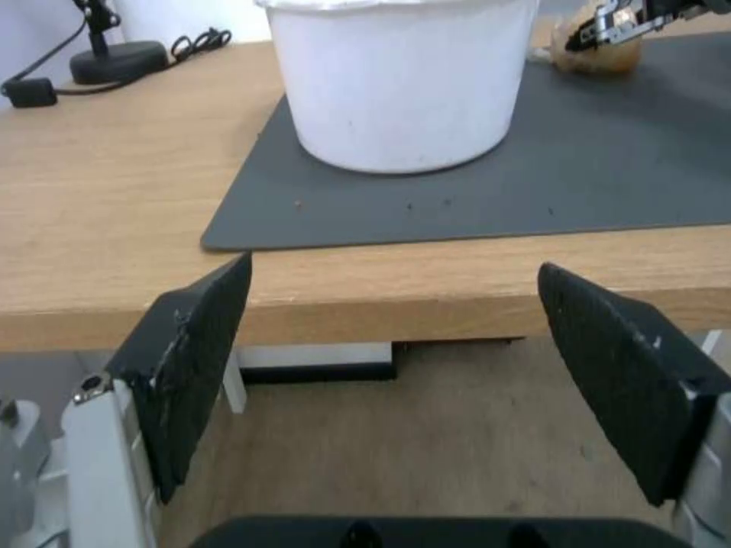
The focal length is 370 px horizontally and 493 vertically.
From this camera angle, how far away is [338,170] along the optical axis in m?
0.30

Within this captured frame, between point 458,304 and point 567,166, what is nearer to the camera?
point 458,304

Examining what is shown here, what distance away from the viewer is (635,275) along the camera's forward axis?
0.20 metres

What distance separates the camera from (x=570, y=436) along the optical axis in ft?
3.25

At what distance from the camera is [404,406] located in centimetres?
109.7

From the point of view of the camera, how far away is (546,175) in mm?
280

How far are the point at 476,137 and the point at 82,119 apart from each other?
48.3 cm

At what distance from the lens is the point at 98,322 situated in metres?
0.22

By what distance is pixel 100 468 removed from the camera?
62 millimetres

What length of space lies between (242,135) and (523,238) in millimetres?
286

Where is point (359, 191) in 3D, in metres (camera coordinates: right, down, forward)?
(-0.005, -0.046, 0.278)

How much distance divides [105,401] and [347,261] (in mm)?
165

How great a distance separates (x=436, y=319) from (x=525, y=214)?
8.8cm

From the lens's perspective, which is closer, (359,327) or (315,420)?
(359,327)

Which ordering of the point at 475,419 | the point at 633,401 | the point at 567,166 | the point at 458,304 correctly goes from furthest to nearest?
the point at 475,419 > the point at 567,166 > the point at 458,304 > the point at 633,401

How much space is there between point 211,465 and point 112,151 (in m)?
0.83

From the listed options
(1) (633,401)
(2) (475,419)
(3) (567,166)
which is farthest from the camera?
(2) (475,419)

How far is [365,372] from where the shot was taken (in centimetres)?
117.6

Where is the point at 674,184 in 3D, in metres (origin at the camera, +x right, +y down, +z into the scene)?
(0.217, -0.047, 0.260)

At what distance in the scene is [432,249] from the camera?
0.23 m

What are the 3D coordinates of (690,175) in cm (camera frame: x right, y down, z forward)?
(23.4, -5.3, 26.7)

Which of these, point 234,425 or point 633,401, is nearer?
point 633,401

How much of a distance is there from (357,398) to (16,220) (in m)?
0.93
